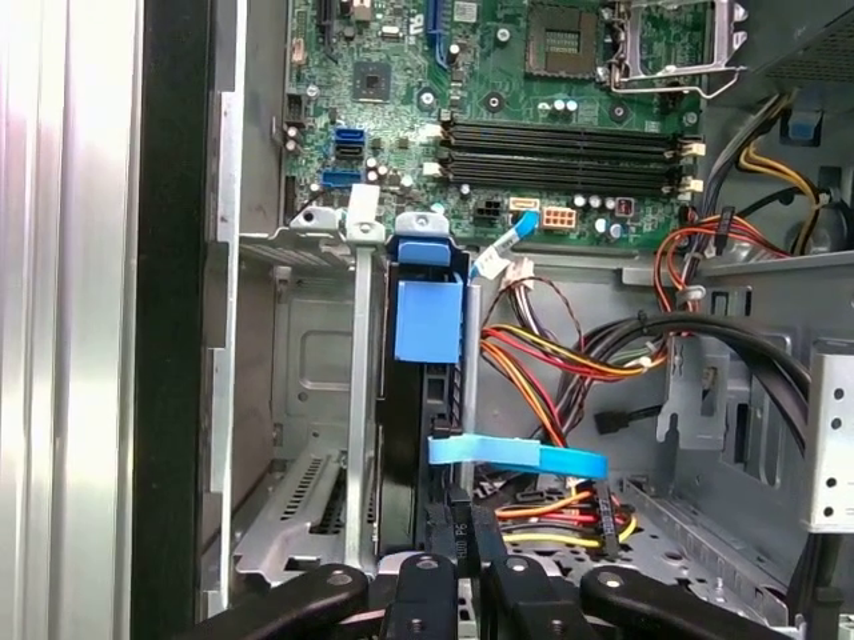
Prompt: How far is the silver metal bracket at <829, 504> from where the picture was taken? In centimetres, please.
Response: Its depth is about 17.5 cm.

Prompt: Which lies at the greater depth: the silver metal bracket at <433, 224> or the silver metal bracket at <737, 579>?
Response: The silver metal bracket at <737, 579> is the more distant one.

